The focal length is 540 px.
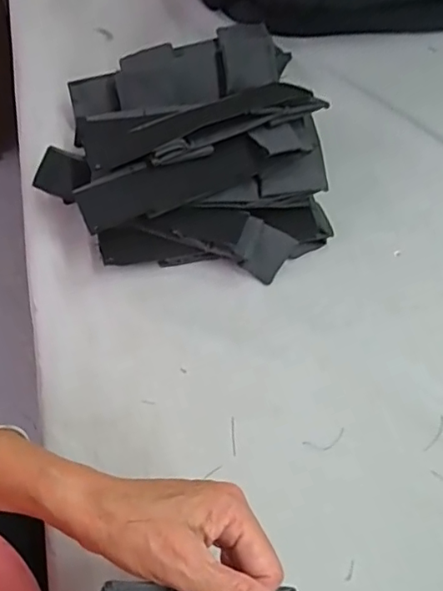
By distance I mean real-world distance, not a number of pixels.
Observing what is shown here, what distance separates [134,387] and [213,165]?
0.196 m

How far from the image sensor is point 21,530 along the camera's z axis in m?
0.378

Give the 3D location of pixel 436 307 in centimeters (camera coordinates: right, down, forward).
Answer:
(17.3, 1.9, 49.3)

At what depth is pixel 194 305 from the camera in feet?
1.545

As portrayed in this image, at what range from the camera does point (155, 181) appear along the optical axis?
0.472 m

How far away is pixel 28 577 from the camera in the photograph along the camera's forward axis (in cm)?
34.7

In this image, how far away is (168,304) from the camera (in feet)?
1.535

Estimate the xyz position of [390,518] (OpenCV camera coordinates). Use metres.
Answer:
(0.120, 0.166, 0.393)

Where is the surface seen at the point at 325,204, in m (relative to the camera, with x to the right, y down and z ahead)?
(0.085, -0.070, 0.523)

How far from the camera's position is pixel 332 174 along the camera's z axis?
533 millimetres

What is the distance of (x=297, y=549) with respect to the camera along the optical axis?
1.233 feet

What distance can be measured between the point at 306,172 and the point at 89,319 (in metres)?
0.220

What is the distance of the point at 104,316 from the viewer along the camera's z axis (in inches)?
17.79

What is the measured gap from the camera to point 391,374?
1.501ft

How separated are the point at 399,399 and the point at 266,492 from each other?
0.131 m
